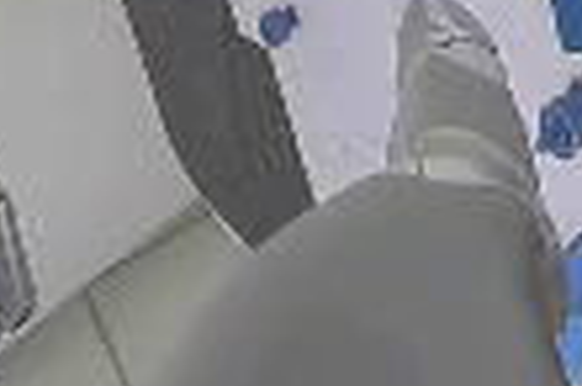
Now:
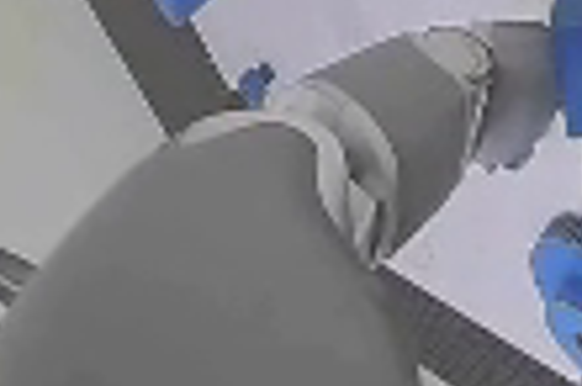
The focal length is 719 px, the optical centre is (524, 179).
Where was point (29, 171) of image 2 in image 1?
[0, 97]
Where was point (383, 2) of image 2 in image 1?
out of view
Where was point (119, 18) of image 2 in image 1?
out of view
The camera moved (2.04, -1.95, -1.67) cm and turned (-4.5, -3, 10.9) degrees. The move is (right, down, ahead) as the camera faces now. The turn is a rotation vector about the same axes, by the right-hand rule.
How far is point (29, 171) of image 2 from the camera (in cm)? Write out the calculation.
In image 1: (0, 97)
Lens distortion: too large to triangulate
Depth by eye: about 122.6 cm
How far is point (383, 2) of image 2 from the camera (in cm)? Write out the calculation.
In image 1: out of view, so can't triangulate
Depth by eye: about 21.4 cm
